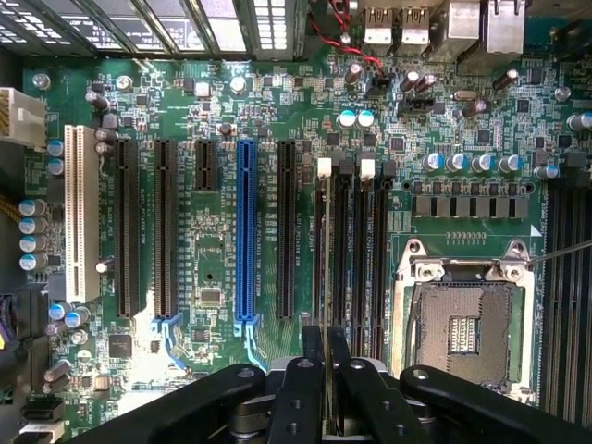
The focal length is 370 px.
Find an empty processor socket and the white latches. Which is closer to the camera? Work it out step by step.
Empty processor socket: at (467, 324), depth: about 19.4 cm
White latches: at (324, 166), depth: about 17.3 cm
Compare the depths: 17.3 < 19.4
Closer to the camera: white latches
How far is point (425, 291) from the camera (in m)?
0.19
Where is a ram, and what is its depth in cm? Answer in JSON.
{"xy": [324, 242], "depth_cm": 19.0}
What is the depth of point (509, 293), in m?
0.19
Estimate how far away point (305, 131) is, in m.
0.19
